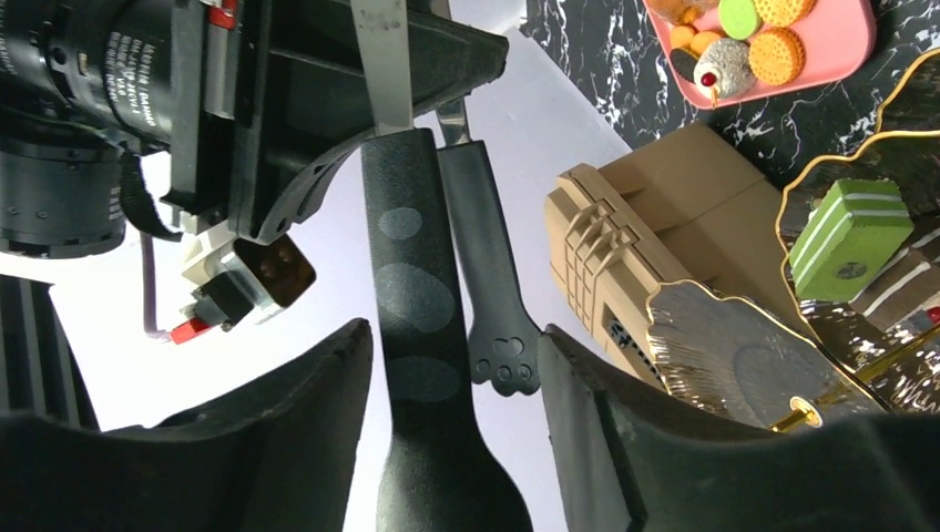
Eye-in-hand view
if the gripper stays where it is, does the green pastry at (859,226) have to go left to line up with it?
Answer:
yes
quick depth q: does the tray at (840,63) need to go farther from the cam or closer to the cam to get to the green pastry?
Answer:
closer
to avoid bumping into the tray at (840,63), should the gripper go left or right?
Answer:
left
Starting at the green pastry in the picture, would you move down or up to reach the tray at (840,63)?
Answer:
up
